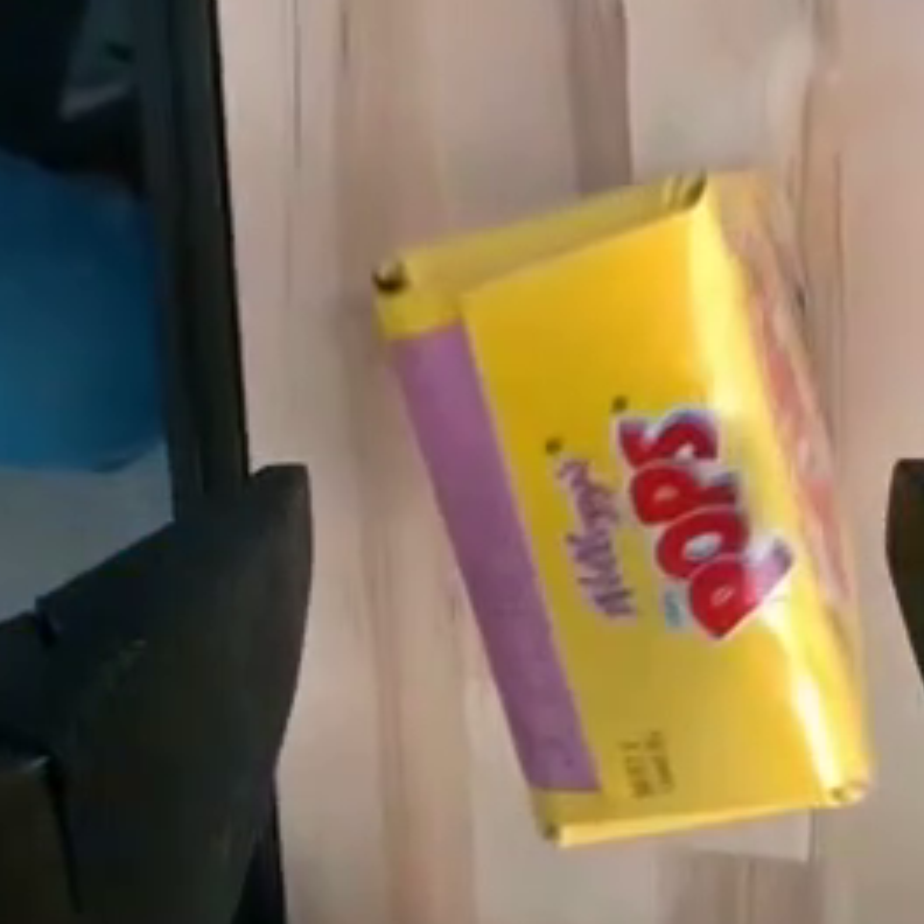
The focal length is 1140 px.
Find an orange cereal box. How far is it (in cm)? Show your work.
Position in the image: (589, 327)
Opposite edges: (564, 213), (730, 821)
Span in the image = sqrt((730 - 564)^2 + (821 - 213)^2) = 630 px
True span: about 7.1 cm
Depth = focal length * true span / span in the image = 1140 * 7.1 / 630 = 12.8 cm
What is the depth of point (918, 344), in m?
0.236
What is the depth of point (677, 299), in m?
0.122
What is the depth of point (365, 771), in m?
0.281
